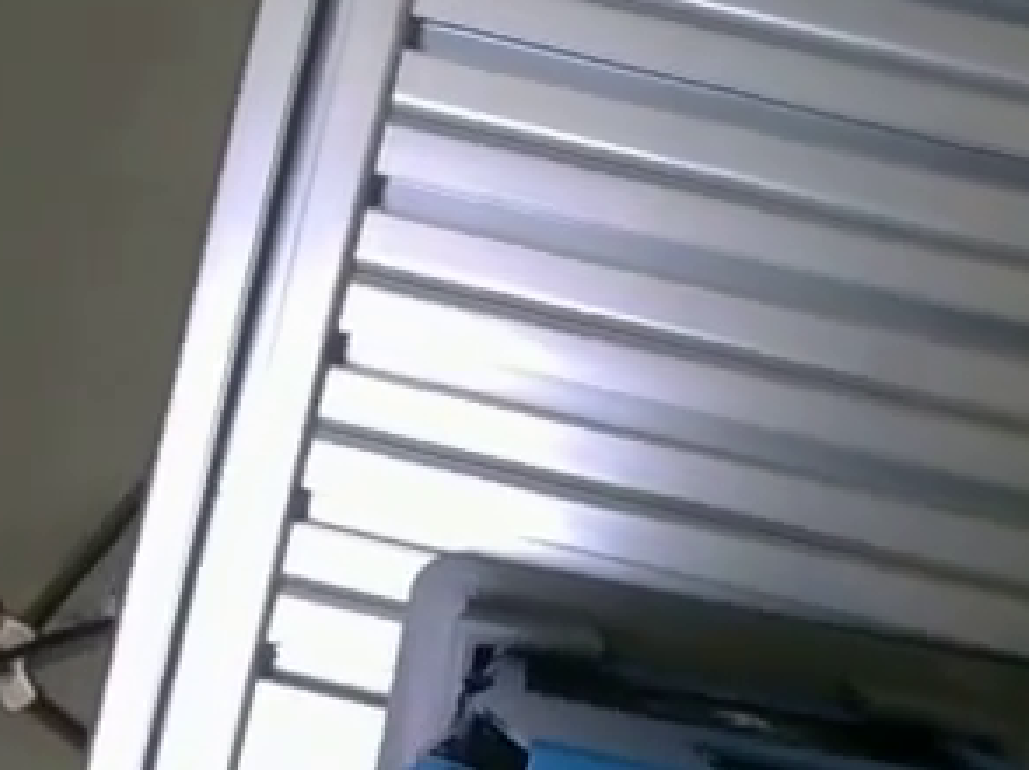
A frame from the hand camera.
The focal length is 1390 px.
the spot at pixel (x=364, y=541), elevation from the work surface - 0 inches.
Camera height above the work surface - 14 inches.
